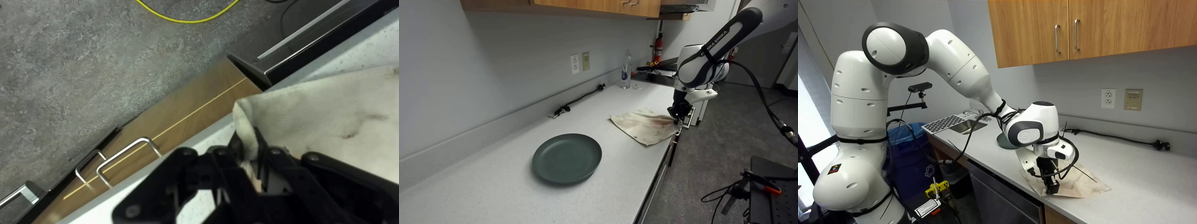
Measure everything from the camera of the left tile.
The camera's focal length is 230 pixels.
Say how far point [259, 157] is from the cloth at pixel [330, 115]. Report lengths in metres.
0.079 m
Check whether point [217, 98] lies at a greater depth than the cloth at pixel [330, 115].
Yes
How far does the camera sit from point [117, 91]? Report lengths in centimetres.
111.7 cm
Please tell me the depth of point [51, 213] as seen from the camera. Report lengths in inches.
17.1 in
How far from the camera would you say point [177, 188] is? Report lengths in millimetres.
100 mm
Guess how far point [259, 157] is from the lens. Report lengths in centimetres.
13.9 cm
